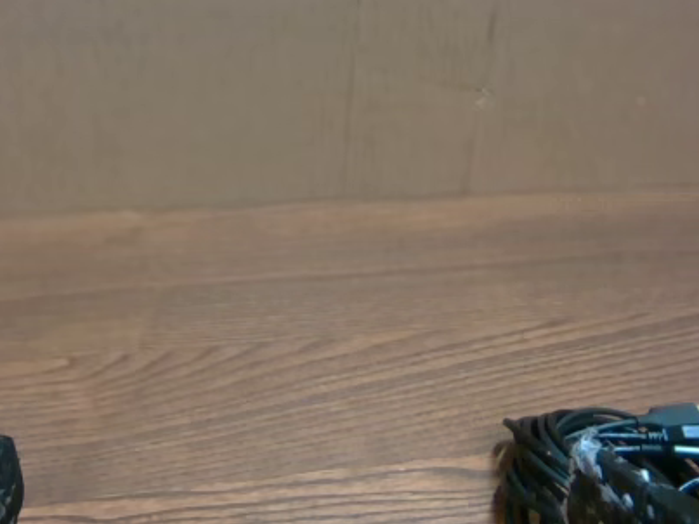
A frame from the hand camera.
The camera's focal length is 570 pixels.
distance camera the spot at (x=96, y=226) Answer: Estimated at 55.4 cm.
Which of these two is further from the camera: the spot at (x=396, y=479), the cardboard wall at (x=269, y=80)? Answer: The cardboard wall at (x=269, y=80) is deeper.
Pick the nearer of the spot at (x=668, y=491) and the spot at (x=148, y=250). Answer: The spot at (x=668, y=491), I think.
